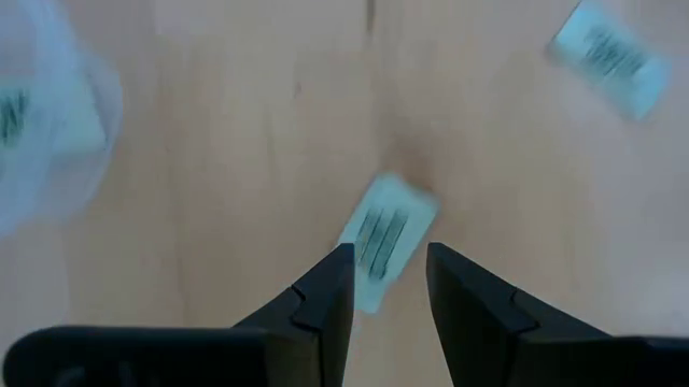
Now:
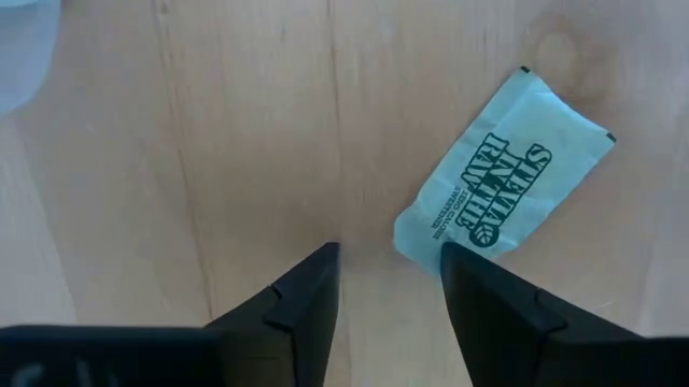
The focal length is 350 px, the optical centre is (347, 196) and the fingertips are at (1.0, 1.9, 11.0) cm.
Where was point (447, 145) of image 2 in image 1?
[348, 215]
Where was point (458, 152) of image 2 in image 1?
[354, 218]
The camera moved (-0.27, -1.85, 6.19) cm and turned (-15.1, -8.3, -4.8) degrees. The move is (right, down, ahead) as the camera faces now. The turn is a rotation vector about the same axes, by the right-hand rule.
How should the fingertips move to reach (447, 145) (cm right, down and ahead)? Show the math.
Same point in image 1: (348, 215)
Lens distortion: small
Corrected for the turn = (348, 215) rotated by (15.1, 8.3, 4.8) degrees = (402, 124)
Disparity in x = 402 - 447 = -45 px
Pixels from centre = 402 - 347 = 55 px
Depth = (focal length * move right - pixels from centre * move ahead) / disparity = (350 * (-0.27) - 55 * 6.19) / (-45) = (-94.5 - 340.45) / (-45) = -434.95 / (-45) = 9.7 cm
Right of the camera = (x - centre x) * depth / focal length = (447 - 347) * 9.7 / 350 = 2.8 cm
Down from the camera = (y - centre y) * depth / focal length = (145 - 196) * 9.7 / 350 = -1.4 cm
From the fingertips = (right, down, depth) - fingertips = (2.8, -1.4, 9.7) - (1.0, 1.9, 11.0) = (1.8, -3.3, -1.3) cm
Between the fingers? no
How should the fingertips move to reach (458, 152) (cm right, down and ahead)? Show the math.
Same point in image 1: (354, 218)
Lens distortion: small
Corrected for the turn = (354, 218) rotated by (15.1, 8.3, 4.8) degrees = (408, 127)
Disparity in x = 408 - 458 = -50 px
Pixels from centre = 408 - 347 = 61 px
Depth = (focal length * move right - pixels from centre * move ahead) / disparity = (350 * (-0.27) - 61 * 6.19) / (-50) = (-94.5 - 377.59) / (-50) = -472.09 / (-50) = 9.4 cm
Right of the camera = (x - centre x) * depth / focal length = (458 - 347) * 9.4 / 350 = 3.0 cm
Down from the camera = (y - centre y) * depth / focal length = (152 - 196) * 9.4 / 350 = -1.2 cm
From the fingertips = (right, down, depth) - fingertips = (3.0, -1.2, 9.4) - (1.0, 1.9, 11.0) = (2.0, -3.1, -1.6) cm
Between the fingers? no
